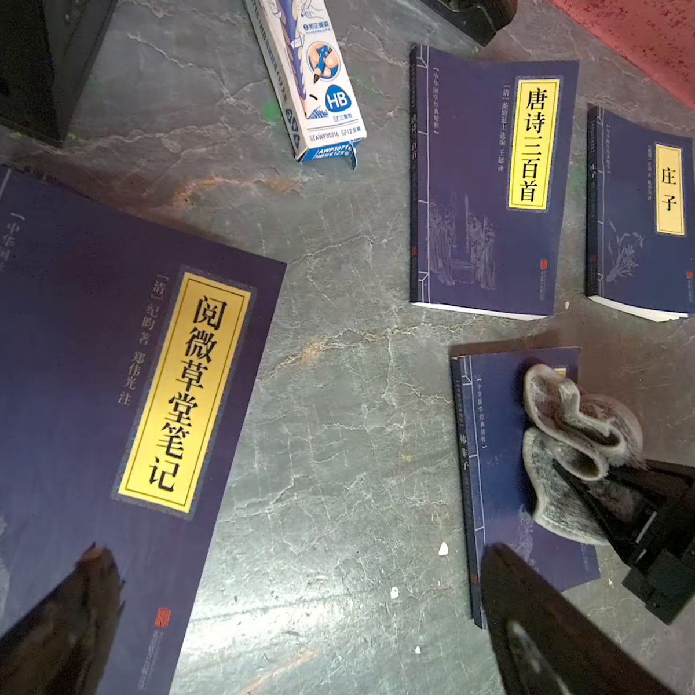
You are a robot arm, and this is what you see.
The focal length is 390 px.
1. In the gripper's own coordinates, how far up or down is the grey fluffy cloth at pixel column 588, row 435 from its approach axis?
You'd move 9.9 cm down.
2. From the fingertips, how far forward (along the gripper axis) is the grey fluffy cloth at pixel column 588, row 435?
Still 16.7 cm.
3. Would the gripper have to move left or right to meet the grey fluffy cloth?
The grey fluffy cloth? right.
